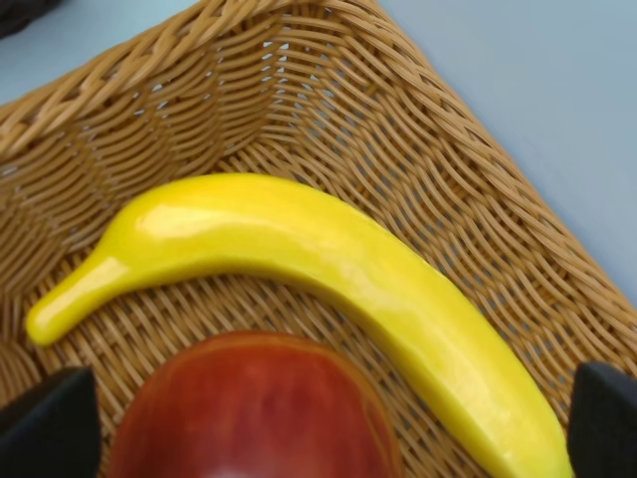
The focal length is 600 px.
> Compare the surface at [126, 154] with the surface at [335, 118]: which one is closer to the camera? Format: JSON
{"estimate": "surface at [126, 154]"}
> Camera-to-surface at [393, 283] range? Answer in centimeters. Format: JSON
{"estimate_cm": 19.8}
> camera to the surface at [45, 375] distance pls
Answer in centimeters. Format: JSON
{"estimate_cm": 20.0}
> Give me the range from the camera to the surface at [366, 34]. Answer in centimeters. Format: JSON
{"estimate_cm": 20.7}
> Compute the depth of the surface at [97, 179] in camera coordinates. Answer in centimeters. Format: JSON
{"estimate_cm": 19.1}
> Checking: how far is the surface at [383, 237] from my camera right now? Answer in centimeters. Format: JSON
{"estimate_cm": 20.4}
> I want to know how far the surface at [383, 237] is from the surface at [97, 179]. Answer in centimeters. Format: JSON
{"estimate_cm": 9.5}
